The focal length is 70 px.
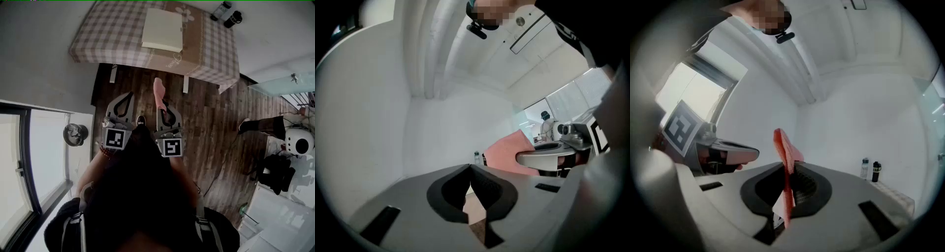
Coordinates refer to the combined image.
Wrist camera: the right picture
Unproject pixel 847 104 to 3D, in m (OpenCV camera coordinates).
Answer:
(0.726, -0.240, 0.756)

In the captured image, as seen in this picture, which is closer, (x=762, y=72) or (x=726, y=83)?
(x=726, y=83)

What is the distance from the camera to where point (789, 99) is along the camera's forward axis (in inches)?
48.67

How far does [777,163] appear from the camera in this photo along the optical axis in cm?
9.4

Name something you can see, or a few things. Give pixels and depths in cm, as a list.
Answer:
- cloth [785, 147]: 10.5 cm

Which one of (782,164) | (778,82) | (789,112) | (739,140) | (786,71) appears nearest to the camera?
(782,164)

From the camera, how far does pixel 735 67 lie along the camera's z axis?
0.535 m

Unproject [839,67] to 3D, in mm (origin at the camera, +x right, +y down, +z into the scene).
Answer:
(857, -963, 923)

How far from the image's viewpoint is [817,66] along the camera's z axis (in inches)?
47.02

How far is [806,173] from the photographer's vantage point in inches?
2.74

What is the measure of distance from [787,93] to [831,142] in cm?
93.0

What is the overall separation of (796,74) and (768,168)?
1009 millimetres

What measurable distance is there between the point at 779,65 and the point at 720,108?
0.799 metres

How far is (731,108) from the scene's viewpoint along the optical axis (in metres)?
0.526

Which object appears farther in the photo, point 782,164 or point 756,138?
point 756,138

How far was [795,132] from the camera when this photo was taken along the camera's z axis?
111.2 centimetres

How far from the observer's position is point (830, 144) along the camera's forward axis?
0.769 meters

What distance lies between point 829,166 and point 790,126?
75.4 centimetres
